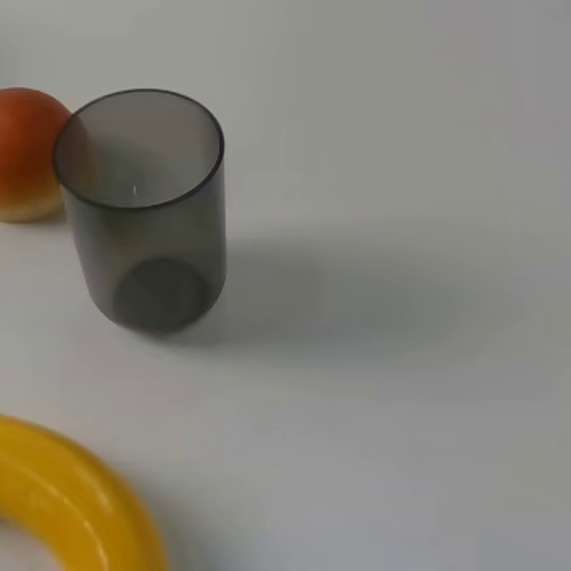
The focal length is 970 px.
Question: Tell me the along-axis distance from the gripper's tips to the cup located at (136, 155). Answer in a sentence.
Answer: The forward distance from the fingertips along the approach axis to the cup located at (136, 155) is 12.0 inches.

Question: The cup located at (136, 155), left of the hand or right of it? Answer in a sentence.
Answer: The side of the gripper that the cup located at (136, 155) is on is the left.

